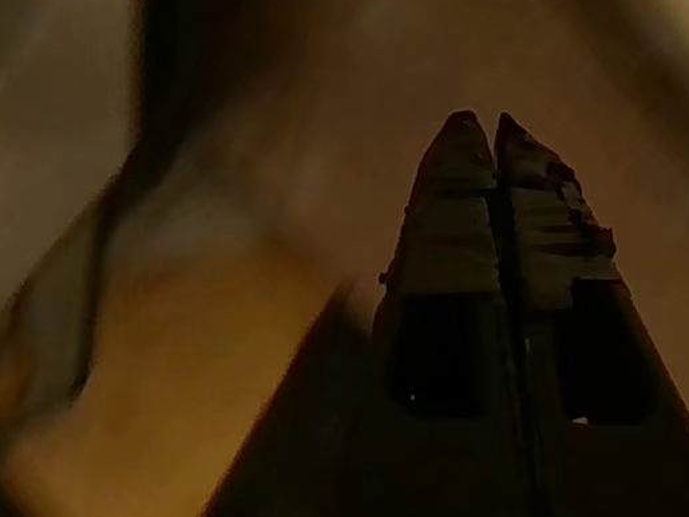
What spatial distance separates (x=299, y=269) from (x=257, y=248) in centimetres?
3.5

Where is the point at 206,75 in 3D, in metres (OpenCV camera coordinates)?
(-0.096, -0.129, 0.609)

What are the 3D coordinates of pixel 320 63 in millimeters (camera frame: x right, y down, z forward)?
(-16, -135, 592)

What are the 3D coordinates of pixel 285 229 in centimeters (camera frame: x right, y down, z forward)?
(-4.2, -2.2, 64.2)

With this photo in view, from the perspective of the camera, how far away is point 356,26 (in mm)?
578

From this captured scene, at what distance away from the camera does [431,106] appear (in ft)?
1.939

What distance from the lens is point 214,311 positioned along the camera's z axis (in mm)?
673

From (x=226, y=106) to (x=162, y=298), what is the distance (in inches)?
6.27

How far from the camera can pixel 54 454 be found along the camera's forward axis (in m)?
0.737

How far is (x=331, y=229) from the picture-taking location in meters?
0.635

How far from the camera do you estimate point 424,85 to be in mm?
583

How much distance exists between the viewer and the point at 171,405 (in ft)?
2.315

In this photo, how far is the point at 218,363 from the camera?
0.688 metres

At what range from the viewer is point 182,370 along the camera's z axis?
69.4 centimetres

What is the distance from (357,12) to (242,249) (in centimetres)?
19.6
